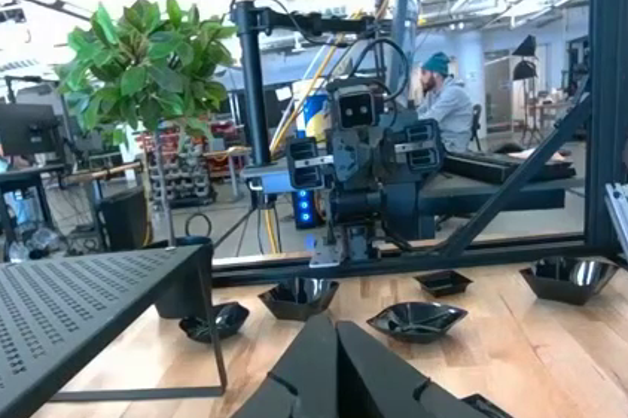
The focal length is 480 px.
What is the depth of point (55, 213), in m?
4.007
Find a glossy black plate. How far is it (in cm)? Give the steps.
Position in the image: (412, 320)
Edge pixels: (368, 322), (454, 322)
Apparent size = 454 - 368 = 86 px
Physical size ≈ 11.5 cm
Distance from the camera = focal length × physical size / apparent size = 480 × 11.5 / 86 = 64.2 cm
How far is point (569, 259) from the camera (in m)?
0.735
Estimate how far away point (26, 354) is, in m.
0.261
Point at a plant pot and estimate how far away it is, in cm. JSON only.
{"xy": [180, 304], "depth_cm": 73.0}
